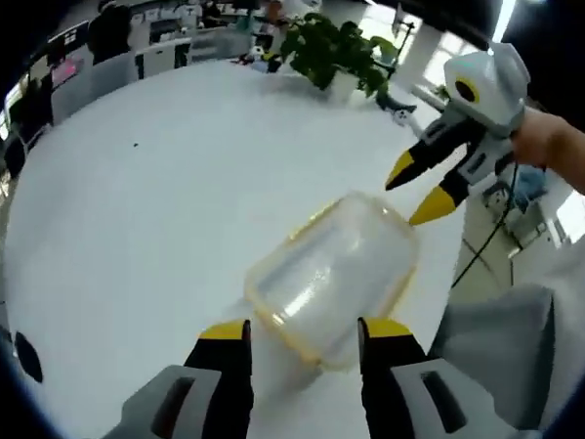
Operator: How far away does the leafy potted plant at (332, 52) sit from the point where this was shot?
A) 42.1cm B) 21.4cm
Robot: A)
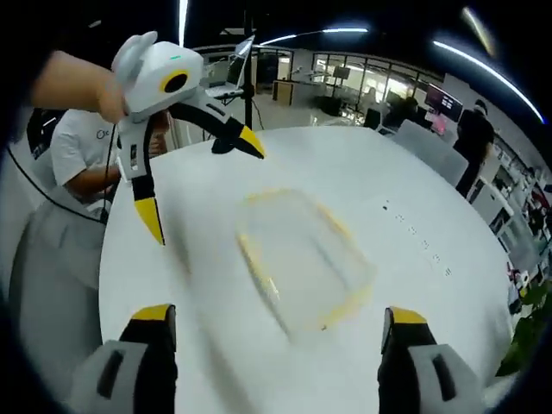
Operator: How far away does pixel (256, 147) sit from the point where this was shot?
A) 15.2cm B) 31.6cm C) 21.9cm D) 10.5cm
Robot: C)
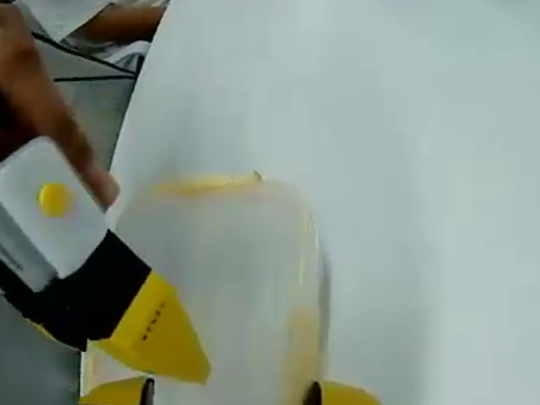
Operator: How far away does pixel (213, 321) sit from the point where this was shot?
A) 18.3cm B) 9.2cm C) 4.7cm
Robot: A)
